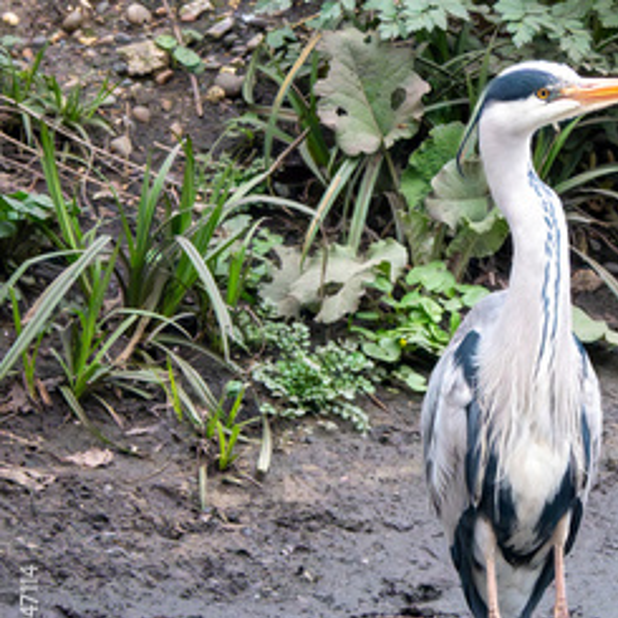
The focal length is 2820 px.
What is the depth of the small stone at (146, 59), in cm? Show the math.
Opposite edges: (124, 69), (168, 54)
True size: about 24.7 cm
Size in the image = sqrt((168 - 124)^2 + (69 - 54)^2) = 46 px
Depth = focal length * true size / size in the image = 2820 * 24.7 / 46 = 1514.2 cm
